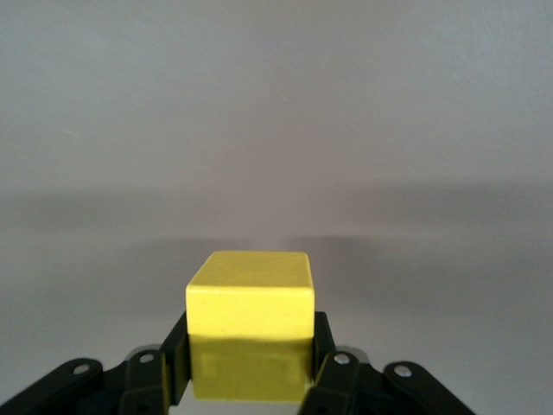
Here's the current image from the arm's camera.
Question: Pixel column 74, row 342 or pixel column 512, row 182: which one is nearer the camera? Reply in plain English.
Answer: Closer: pixel column 512, row 182

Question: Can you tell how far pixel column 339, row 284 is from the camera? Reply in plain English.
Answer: About 277 mm from the camera.

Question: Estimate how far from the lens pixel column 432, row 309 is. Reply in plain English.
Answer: Maybe 280 mm.

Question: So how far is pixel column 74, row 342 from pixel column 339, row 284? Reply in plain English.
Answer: Around 245 mm, point to point.

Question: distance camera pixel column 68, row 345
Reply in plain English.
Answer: Around 303 mm.

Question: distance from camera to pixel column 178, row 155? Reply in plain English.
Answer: Depth: 256 mm.

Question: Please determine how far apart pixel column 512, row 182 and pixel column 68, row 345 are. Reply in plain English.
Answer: About 400 mm.

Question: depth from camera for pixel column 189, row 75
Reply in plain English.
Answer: That's 242 mm.

